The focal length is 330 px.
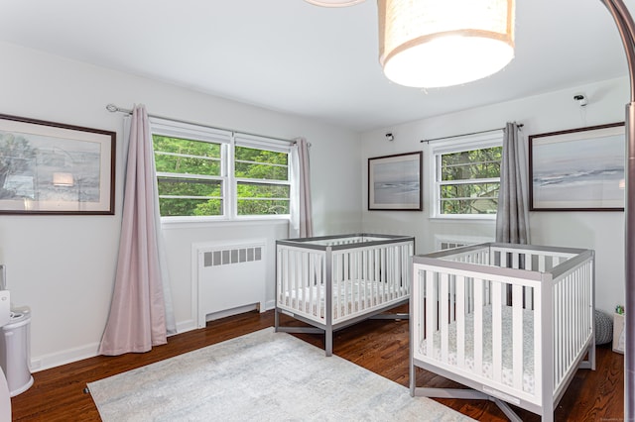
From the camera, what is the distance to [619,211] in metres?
2.85

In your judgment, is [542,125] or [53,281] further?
[542,125]

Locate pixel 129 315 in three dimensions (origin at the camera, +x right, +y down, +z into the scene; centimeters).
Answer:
(-153, 85, 269)

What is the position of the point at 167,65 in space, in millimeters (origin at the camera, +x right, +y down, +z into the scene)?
(-1195, -1156, 2631)

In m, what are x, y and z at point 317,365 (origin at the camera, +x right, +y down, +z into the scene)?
(0.00, 1.15, 2.48)

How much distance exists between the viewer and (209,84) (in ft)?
9.92

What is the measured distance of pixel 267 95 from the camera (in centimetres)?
333

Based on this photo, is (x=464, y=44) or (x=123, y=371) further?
(x=123, y=371)

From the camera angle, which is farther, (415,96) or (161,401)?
(415,96)

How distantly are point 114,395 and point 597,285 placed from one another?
3.96 metres

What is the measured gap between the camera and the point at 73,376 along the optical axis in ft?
7.61

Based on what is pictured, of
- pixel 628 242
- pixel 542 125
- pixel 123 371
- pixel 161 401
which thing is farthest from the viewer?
pixel 542 125

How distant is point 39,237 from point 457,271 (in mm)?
2872

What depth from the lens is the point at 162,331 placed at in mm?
2840

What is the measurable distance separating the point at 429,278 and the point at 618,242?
2.16 metres

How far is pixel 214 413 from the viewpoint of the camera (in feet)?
6.24

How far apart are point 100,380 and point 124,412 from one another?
50cm

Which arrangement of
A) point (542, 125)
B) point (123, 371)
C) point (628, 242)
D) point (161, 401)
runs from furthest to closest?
point (542, 125) → point (123, 371) → point (161, 401) → point (628, 242)

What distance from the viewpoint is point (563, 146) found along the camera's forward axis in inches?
124

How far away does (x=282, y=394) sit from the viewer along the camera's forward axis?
2090 mm

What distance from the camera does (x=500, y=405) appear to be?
1.92 meters

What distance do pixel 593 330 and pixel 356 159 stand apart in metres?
3.30

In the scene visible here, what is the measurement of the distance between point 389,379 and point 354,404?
0.39m
